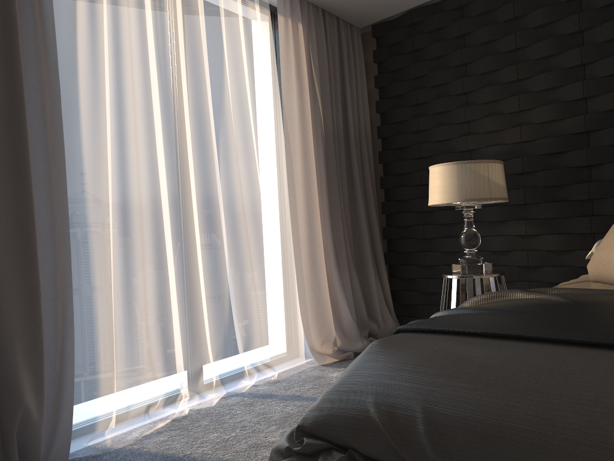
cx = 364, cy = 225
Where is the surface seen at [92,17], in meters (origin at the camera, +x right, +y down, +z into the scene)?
(-1.23, -0.94, 2.38)

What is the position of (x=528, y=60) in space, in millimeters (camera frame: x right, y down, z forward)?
(1038, -1041, 3345)

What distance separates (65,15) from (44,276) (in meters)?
1.13

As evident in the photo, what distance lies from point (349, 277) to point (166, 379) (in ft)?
4.87

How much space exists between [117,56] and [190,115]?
49 cm

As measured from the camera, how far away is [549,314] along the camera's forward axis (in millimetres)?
1514

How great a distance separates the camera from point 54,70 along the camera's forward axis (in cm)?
219

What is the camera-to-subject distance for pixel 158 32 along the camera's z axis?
8.88 ft

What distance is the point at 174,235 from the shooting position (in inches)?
108

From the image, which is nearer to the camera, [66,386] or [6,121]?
[6,121]

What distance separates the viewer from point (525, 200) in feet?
11.0

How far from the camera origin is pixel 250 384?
3.05m

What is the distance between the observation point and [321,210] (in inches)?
143

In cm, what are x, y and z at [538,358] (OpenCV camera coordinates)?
(41, 31, 123)

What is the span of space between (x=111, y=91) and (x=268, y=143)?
1.02m

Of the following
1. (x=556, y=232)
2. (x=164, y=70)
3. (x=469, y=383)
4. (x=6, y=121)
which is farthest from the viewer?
(x=556, y=232)

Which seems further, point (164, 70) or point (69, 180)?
point (164, 70)

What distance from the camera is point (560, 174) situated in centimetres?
320

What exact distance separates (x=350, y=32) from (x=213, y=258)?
2258 millimetres

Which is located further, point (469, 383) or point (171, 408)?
point (171, 408)

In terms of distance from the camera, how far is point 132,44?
2.56 metres

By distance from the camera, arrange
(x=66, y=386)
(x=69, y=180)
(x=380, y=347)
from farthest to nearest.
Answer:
(x=69, y=180) → (x=66, y=386) → (x=380, y=347)

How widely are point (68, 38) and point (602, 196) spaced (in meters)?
2.84
